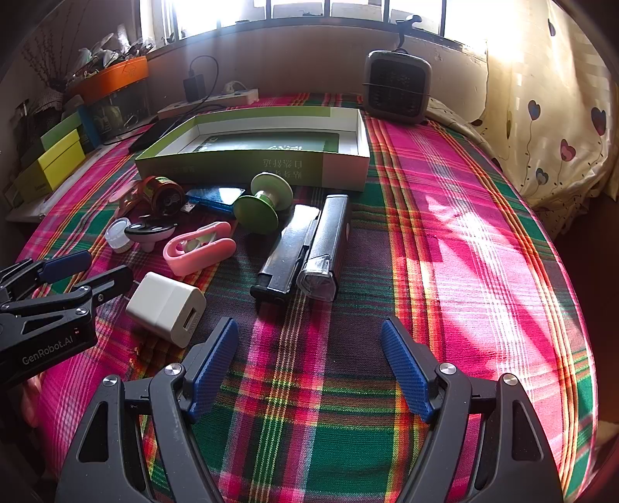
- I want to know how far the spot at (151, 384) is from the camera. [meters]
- About 0.060 meters from the camera.
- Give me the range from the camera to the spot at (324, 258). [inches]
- The depth is 4.7 inches.
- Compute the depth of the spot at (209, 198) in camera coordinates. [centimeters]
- About 17.1 centimeters.
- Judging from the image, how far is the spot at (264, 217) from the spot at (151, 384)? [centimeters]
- About 11.7 centimeters.
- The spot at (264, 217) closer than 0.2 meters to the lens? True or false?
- true
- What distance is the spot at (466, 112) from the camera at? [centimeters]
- Its depth is about 41.4 centimeters.
